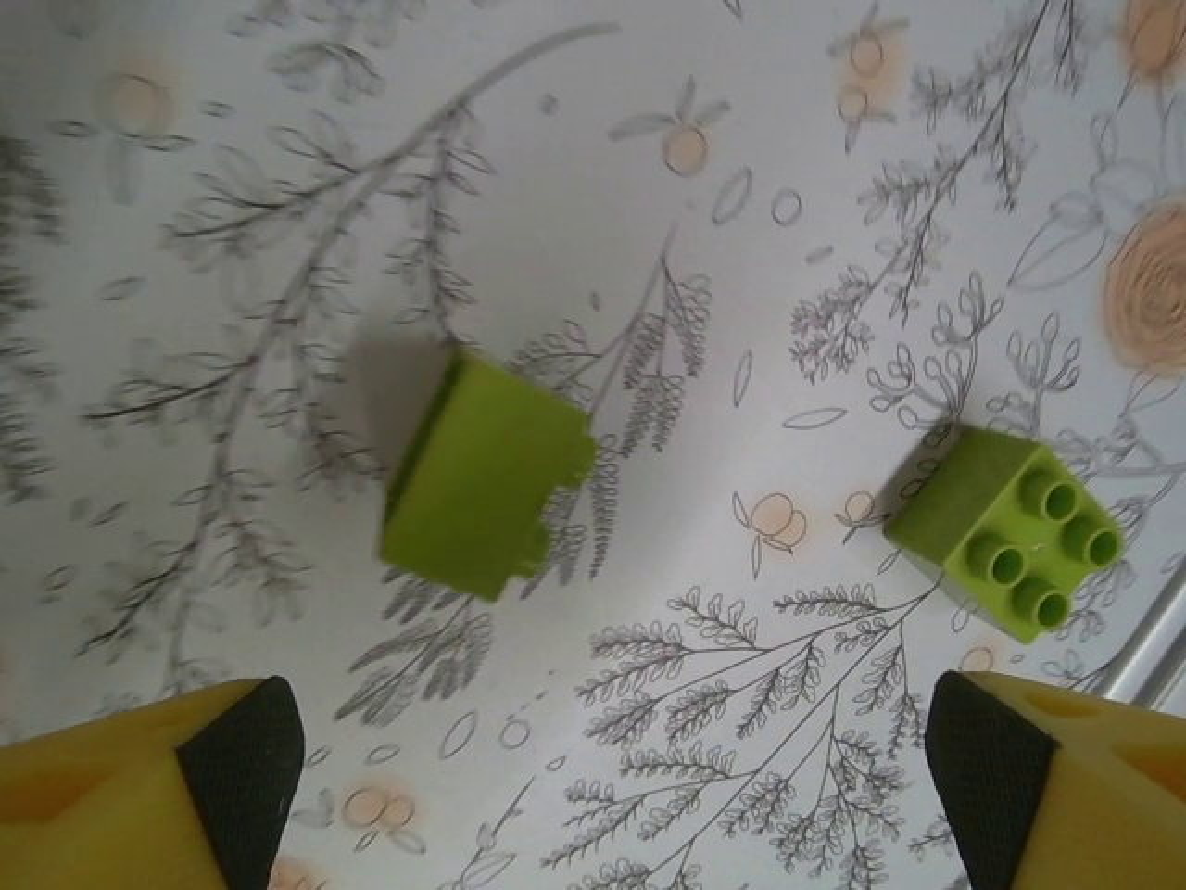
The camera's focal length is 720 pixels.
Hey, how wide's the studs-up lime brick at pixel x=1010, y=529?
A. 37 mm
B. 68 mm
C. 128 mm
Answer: A
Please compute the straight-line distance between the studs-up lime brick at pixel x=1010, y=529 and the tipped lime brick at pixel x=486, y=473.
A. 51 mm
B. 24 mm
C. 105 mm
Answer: C
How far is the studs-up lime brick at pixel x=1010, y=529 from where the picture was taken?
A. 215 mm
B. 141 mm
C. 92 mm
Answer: B
